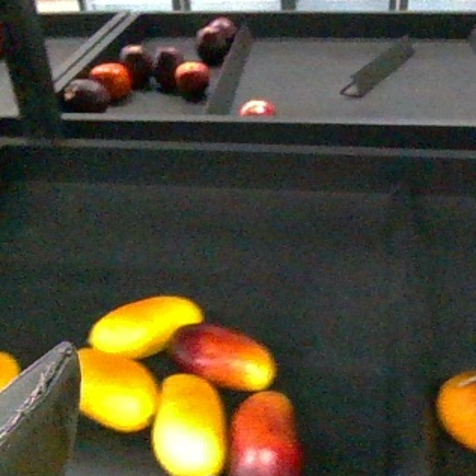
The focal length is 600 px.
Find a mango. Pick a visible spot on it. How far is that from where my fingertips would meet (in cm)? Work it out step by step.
Where the fingertips would meet: at (323, 369), depth ≈ 10.0 cm
Mango: at (136, 329), depth ≈ 64.9 cm
Ahead = object depth - fingertip depth = 64.9 - 10.0 = 54.9 cm
Right of the fingertips ≈ -15.9 cm
Down from the fingertips ≈ 8.0 cm
Straight-line distance = √(ahead² + right² + down²) = √(54.9² + (-15.9)² + 8.0²) = 57.7 cm
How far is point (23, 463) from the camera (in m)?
0.080
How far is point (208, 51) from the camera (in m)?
1.464
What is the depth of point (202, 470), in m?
0.506
